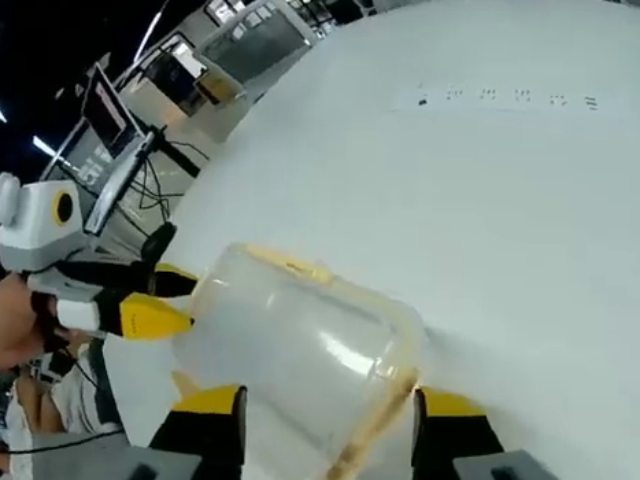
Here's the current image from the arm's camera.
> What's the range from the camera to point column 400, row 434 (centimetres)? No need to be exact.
15 centimetres
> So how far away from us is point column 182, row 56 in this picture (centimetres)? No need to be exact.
394 centimetres
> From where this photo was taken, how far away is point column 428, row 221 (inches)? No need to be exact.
9 inches
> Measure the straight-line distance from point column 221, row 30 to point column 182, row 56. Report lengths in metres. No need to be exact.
4.45 metres
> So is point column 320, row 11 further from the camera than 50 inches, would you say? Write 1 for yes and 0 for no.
1
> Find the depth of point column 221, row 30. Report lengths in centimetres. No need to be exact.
84 centimetres
